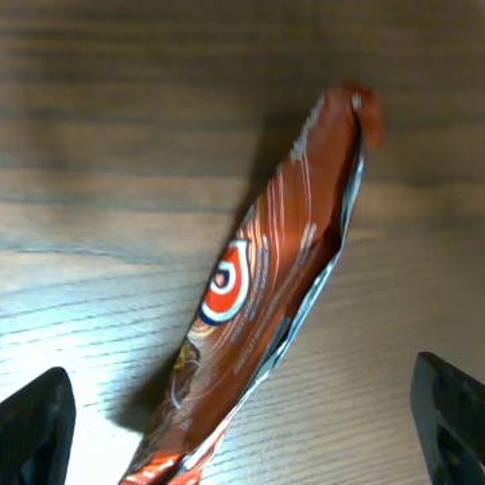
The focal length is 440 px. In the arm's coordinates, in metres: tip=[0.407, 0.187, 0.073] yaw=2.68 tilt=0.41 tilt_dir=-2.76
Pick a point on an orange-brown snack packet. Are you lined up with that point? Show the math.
Orange-brown snack packet: pixel (255, 291)
Where the gripper would land: (173, 303)
Error right in the picture ~ 0.028 m
Error up in the picture ~ 0.006 m
Picture right, in the arm's axes = (cos(yaw), sin(yaw)) = (cos(2.68), sin(2.68)) = (-0.895, 0.445)
Picture up, in the arm's axes = (-sin(yaw), cos(yaw)) = (-0.445, -0.895)
Move = error right * picture right + error up * picture up = 0.028 * (-0.895, 0.445) + 0.006 * (-0.445, -0.895) = (-0.028, 0.007) m
New position = tip + move = (0.407, 0.187) + (-0.028, 0.007) = (0.379, 0.194) m
Length of the move = sqrt((-0.028)**2 + 0.007**2) = 0.029 m
Lined up (within 0.02 m)? 0.029 >= 0.02, so no
